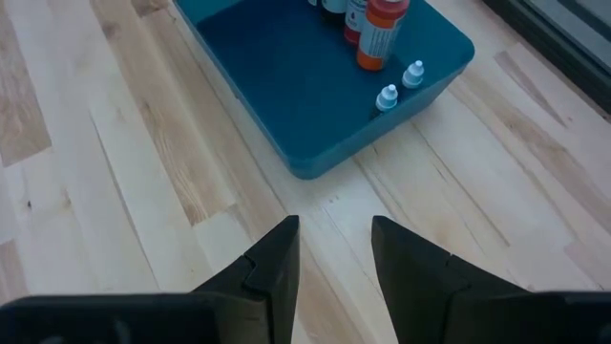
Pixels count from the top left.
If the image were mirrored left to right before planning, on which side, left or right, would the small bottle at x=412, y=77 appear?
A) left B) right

A) left

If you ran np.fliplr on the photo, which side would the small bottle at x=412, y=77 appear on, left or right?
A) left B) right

A) left

